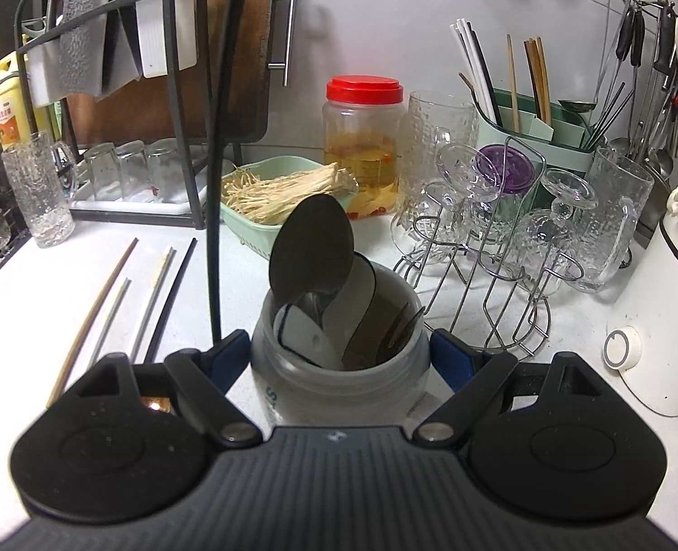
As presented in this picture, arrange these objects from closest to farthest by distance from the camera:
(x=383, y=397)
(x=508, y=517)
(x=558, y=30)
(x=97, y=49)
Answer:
(x=508, y=517) → (x=383, y=397) → (x=97, y=49) → (x=558, y=30)

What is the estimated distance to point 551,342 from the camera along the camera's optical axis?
27.3cm

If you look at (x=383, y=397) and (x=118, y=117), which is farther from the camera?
(x=118, y=117)

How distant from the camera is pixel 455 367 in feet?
0.357

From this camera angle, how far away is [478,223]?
0.308 m

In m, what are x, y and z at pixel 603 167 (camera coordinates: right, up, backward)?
(0.276, 0.106, -0.255)

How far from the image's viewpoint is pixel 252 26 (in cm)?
34.5

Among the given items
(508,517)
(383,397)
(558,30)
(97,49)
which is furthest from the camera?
(558,30)

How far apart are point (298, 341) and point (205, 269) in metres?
0.257

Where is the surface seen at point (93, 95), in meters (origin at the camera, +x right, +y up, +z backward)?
(-0.310, 0.219, -0.292)

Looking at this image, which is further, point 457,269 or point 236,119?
point 236,119

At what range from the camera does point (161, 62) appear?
264mm

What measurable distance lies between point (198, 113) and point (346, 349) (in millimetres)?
381

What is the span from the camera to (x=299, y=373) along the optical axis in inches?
4.02

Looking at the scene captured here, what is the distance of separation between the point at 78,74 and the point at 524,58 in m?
0.643

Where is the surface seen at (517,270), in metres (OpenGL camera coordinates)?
(0.191, 0.003, -0.326)

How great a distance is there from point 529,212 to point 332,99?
0.967 feet

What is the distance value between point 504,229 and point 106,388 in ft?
1.058

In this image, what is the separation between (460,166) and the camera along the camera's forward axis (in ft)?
0.862

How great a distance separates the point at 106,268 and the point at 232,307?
18.2 cm

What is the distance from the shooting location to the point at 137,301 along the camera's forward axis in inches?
11.53

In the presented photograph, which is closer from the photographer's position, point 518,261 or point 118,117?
point 518,261

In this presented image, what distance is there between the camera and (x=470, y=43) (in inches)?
10.33
